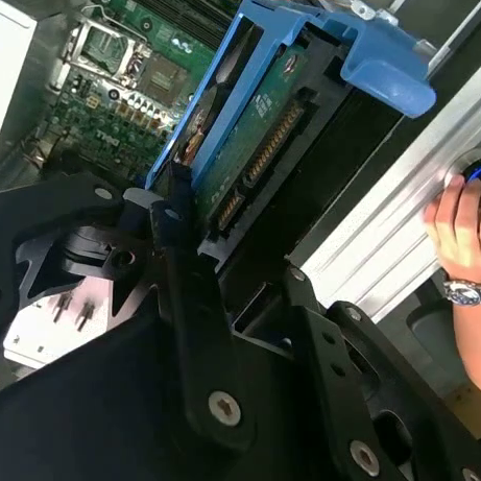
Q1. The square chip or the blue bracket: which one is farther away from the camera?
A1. the square chip

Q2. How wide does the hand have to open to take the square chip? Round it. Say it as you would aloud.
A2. four centimetres

